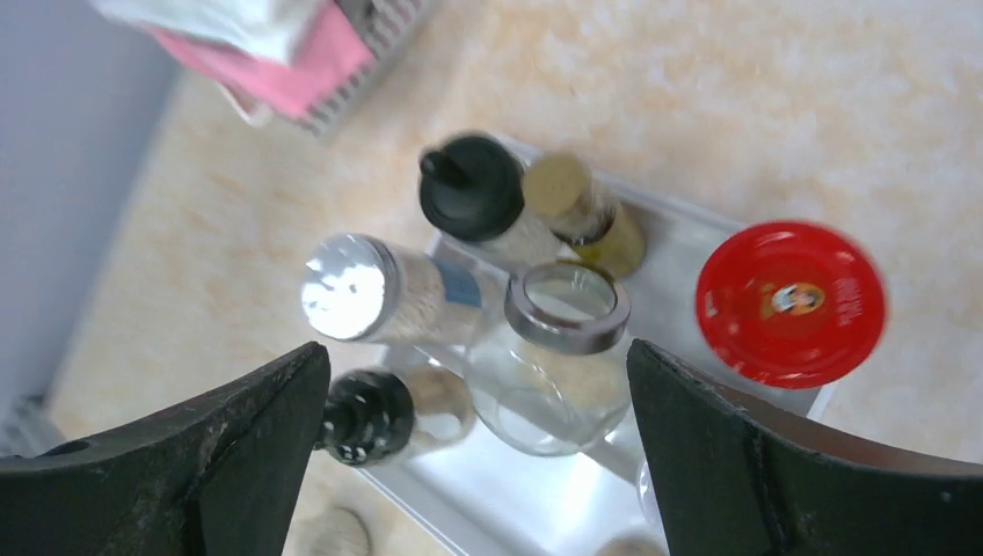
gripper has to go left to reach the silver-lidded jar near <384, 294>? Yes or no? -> Yes
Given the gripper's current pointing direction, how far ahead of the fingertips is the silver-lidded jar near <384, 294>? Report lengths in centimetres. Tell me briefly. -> Roughly 7.8 cm ahead of the tips.
